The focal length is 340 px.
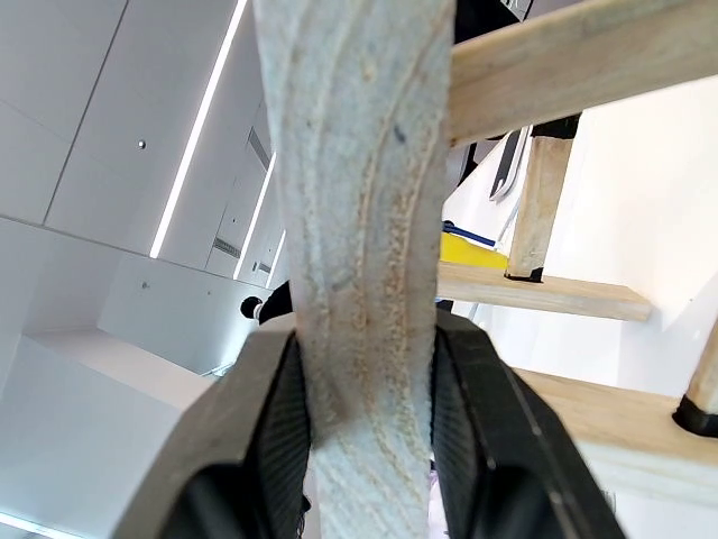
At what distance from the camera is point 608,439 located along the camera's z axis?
102 millimetres

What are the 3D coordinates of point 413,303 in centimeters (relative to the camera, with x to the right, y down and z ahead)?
(1.0, 0.2, 6.8)

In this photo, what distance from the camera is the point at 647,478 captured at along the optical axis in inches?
4.02

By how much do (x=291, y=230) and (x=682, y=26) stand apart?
0.305 ft

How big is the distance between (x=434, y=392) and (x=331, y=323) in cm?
2.7

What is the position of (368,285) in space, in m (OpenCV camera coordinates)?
(0.001, -0.002, 0.067)

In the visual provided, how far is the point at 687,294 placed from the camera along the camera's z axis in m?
0.230

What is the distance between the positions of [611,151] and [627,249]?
0.123m

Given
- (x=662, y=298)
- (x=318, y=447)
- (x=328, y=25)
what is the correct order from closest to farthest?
(x=328, y=25) < (x=318, y=447) < (x=662, y=298)

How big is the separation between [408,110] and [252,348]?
5.4 cm

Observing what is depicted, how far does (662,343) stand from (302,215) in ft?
0.927

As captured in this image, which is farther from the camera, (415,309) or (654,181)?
(654,181)

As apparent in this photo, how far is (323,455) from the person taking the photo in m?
0.081

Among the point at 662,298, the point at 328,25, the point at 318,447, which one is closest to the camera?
the point at 328,25

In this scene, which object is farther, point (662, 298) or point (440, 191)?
point (662, 298)

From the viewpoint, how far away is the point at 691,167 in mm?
252

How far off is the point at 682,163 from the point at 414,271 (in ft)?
1.050

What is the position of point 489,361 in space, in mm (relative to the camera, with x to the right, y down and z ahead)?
(23, 13, 64)

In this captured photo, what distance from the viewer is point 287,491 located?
0.062m

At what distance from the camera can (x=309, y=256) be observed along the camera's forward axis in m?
0.066

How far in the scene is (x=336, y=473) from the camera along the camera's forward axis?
8.2cm

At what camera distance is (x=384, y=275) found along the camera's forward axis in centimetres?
6.7
